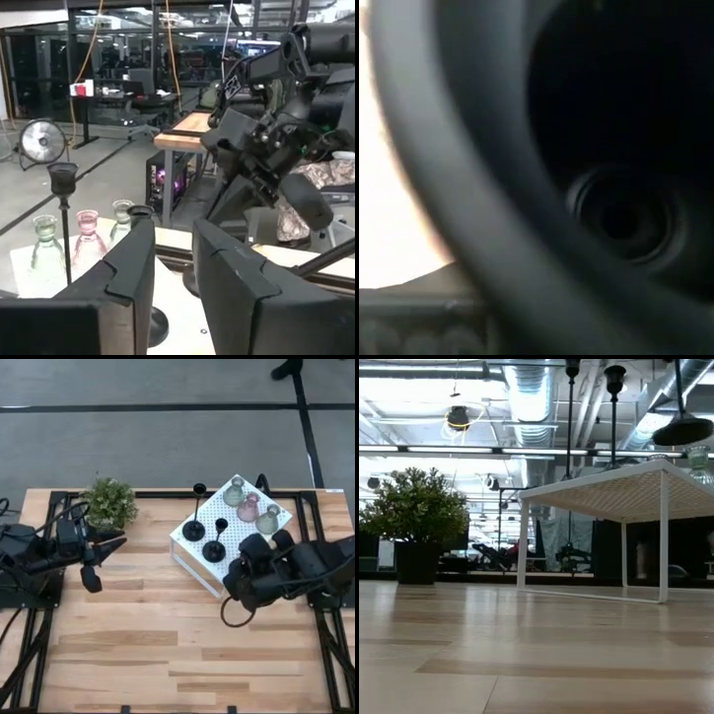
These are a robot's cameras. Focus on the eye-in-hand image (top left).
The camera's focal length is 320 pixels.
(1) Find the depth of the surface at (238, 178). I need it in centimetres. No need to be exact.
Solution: ~39 cm
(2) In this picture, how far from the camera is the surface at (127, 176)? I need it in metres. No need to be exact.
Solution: ~3.64 m
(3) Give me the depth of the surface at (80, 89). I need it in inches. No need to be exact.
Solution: ~171 in
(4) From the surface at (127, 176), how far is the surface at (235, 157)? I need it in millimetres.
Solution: ~3324 mm
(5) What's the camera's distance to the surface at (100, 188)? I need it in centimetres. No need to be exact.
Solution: ~331 cm
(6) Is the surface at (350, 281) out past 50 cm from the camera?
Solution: yes
